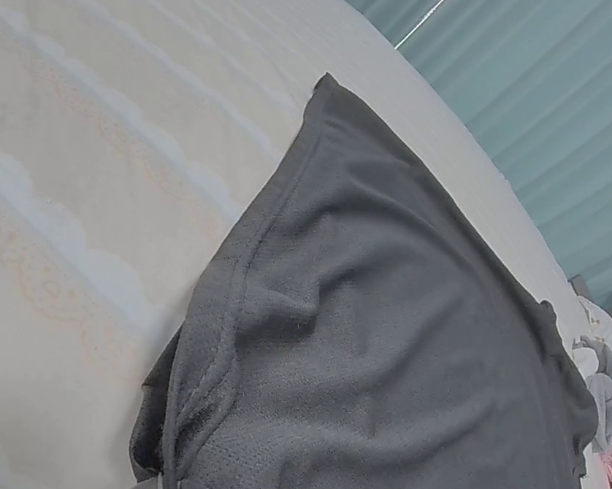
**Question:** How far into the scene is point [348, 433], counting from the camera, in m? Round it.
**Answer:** Around 0.16 metres.

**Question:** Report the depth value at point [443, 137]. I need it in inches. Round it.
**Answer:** Around 30 inches.

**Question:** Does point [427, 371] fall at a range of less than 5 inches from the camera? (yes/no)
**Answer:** No.

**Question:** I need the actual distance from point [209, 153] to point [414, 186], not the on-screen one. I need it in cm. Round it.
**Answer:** Around 23 centimetres.

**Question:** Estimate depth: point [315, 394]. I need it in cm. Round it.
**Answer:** Around 16 centimetres.

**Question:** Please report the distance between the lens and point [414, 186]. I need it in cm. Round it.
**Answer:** Around 37 centimetres.

